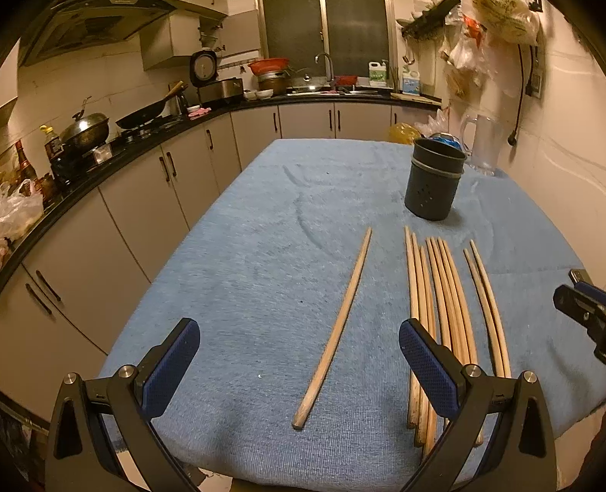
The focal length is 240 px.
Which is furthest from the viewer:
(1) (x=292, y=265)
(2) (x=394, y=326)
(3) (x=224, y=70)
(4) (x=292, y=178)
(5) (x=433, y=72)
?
(3) (x=224, y=70)

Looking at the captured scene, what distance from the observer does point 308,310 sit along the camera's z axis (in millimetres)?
201

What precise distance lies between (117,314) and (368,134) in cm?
166.0

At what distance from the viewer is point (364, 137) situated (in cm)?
138.1

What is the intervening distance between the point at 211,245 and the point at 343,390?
8.77 inches

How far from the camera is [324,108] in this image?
1.307 metres

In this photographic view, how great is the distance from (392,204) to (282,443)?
32.5 centimetres

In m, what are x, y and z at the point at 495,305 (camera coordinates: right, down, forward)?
(0.194, 0.058, 0.172)

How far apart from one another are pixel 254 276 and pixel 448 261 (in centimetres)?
21.6

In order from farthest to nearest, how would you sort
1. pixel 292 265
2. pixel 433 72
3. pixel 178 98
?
pixel 178 98, pixel 433 72, pixel 292 265

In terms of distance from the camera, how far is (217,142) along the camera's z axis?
4.287 ft

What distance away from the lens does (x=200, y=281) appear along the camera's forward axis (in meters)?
0.233

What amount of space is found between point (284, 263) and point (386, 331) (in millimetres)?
126

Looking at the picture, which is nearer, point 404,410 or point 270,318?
point 404,410

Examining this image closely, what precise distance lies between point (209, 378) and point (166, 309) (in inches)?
3.63

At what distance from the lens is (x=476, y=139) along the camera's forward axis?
0.432 meters

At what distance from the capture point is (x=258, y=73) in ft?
4.760

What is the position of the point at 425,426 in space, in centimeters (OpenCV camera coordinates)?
(8.2, 11.9, 10.5)

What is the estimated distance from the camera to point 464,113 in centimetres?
84.5

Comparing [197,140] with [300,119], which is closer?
[197,140]

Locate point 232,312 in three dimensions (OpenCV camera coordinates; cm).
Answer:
(-6.4, 6.0, 20.2)

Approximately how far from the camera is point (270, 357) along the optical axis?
0.167 m

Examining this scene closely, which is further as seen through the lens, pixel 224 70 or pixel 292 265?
pixel 224 70
